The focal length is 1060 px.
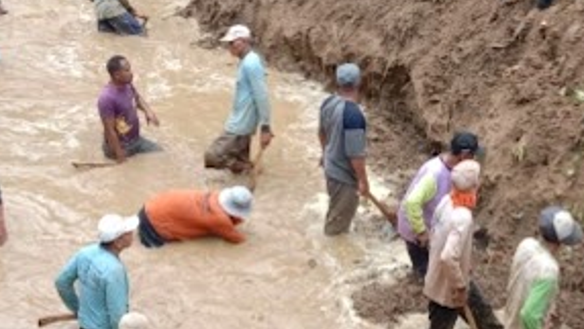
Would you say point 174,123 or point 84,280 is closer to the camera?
point 84,280

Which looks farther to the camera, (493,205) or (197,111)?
(197,111)

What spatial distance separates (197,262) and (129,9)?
5.03 metres

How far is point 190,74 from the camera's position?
39.4 ft

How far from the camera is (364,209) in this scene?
30.9ft

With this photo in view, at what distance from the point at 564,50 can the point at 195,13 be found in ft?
18.7

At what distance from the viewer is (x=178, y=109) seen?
11.2 metres

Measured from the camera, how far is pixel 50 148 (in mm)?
10320

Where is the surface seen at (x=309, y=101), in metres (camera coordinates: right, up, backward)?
(0.18, 0.68, -11.41)

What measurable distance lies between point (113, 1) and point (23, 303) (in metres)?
5.52

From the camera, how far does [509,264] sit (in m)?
8.34

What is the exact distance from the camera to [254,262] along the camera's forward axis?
8659mm

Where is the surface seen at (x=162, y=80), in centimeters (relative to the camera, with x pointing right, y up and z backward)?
(-147, 95, -1189)

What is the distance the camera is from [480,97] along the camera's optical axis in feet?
31.3

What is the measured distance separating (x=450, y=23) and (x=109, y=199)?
12.2 ft

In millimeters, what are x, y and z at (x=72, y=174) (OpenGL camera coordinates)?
(-2067, -98, -9831)

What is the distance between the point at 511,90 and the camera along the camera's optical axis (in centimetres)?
929

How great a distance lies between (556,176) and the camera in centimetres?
842

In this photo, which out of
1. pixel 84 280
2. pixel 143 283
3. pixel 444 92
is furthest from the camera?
pixel 444 92

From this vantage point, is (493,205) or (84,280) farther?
(493,205)

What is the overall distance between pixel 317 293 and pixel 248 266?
0.64 m

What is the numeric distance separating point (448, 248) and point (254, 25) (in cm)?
624

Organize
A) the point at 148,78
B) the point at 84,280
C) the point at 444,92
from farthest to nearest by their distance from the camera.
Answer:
the point at 148,78 > the point at 444,92 > the point at 84,280
